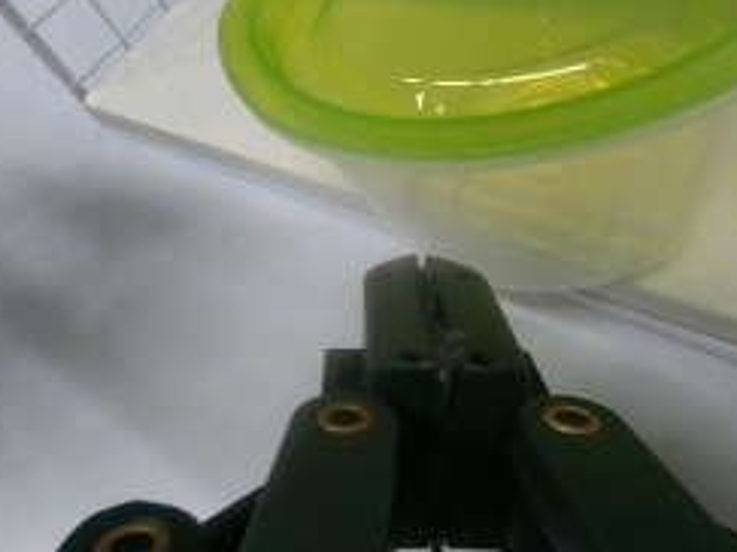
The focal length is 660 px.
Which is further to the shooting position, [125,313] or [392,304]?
[125,313]

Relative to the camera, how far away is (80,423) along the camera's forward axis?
0.183 meters

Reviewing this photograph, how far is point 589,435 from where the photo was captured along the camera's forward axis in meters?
0.071

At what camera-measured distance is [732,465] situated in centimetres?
12.3

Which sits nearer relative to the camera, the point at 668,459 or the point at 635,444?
the point at 635,444

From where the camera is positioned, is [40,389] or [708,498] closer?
[708,498]

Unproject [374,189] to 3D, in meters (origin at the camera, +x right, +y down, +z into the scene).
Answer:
(0.001, -0.023, 0.174)

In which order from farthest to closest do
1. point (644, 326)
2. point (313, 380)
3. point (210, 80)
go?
point (210, 80) > point (313, 380) > point (644, 326)

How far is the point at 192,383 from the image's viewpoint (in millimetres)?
177

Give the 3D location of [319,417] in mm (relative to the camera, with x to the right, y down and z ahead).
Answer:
(-5, 16, 74)

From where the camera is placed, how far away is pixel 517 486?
0.078 meters

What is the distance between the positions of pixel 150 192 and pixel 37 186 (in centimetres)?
6.2

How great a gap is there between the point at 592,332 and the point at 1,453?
166mm

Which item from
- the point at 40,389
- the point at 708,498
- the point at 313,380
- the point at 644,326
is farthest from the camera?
the point at 40,389

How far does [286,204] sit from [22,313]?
0.099 m

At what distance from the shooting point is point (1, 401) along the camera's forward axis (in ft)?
0.652

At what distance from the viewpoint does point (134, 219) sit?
0.226 m

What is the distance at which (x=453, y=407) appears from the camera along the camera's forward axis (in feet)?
0.258

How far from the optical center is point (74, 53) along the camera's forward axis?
314 mm

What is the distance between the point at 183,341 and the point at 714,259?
136 mm

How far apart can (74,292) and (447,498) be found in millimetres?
174

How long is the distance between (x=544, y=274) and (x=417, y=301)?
2.49 inches

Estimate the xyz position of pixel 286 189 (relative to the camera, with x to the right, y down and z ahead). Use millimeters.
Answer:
(-26, -27, 205)
